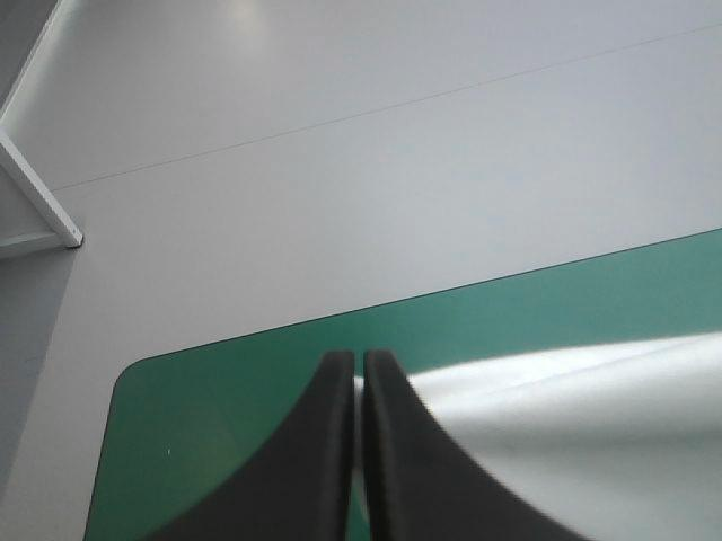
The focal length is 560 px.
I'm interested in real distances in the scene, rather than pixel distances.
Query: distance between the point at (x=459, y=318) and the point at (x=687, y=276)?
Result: About 245 millimeters.
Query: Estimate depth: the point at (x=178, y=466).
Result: About 560 millimeters.
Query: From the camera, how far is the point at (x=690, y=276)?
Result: About 602 millimeters.
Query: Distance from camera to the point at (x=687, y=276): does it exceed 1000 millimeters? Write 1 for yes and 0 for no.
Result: 0
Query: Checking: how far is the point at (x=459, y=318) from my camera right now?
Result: About 619 millimeters.
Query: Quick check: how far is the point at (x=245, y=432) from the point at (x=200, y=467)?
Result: About 52 millimeters.
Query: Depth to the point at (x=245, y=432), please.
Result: About 572 millimeters.
